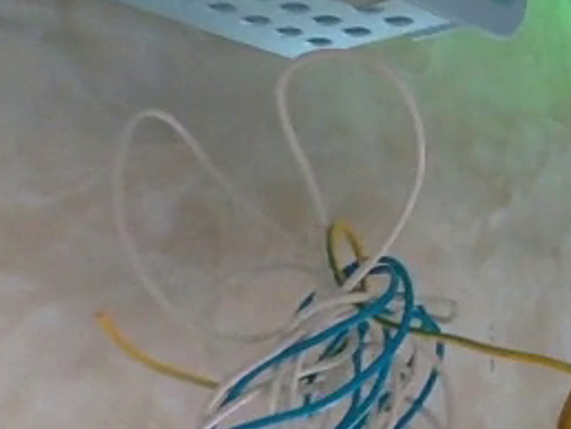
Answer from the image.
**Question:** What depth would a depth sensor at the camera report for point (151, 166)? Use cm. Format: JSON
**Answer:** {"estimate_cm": 26.1}

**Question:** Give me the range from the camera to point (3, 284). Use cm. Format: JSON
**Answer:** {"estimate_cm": 21.9}

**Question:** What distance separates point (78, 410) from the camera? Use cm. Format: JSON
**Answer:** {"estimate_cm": 23.1}

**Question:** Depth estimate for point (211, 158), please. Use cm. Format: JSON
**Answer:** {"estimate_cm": 28.0}

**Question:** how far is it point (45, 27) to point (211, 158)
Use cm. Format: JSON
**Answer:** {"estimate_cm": 6.9}

